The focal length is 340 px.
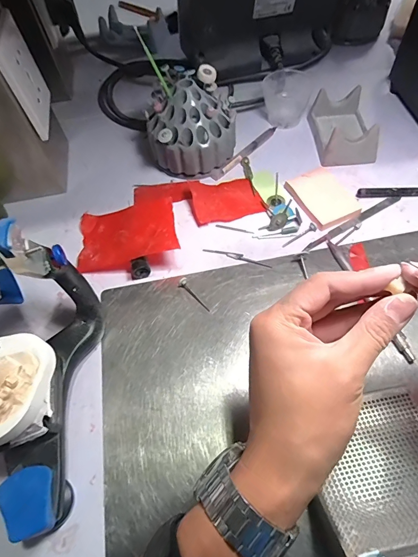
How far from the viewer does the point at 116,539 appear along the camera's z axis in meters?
0.234

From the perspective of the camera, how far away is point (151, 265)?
360mm

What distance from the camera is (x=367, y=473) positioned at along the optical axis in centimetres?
22.7

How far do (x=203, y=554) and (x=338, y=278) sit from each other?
0.158m

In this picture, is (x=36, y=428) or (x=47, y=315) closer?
(x=36, y=428)

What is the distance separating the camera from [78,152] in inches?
18.56

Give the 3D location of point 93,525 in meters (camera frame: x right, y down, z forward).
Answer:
(-0.082, 0.177, 0.240)

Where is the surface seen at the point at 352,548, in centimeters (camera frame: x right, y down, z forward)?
(8.0, 15.0, 18.3)

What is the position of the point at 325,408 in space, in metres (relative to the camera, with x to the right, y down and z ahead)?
(0.059, 0.066, 0.170)

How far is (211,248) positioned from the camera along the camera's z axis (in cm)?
36.7

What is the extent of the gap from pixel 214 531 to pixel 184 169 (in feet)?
1.175

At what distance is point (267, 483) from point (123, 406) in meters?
0.153

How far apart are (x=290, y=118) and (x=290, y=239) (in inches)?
7.98

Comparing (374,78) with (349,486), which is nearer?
(349,486)

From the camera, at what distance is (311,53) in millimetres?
544

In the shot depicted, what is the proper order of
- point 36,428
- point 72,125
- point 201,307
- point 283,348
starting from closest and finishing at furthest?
1. point 283,348
2. point 36,428
3. point 201,307
4. point 72,125

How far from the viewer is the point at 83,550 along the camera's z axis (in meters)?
0.233

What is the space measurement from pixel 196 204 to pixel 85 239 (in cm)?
12.8

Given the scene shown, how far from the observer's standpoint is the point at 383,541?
187 millimetres

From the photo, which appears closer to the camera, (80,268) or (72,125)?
(80,268)

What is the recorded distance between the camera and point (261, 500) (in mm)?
167

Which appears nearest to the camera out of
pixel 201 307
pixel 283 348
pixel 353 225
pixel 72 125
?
pixel 283 348

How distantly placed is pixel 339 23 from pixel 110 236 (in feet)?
1.661
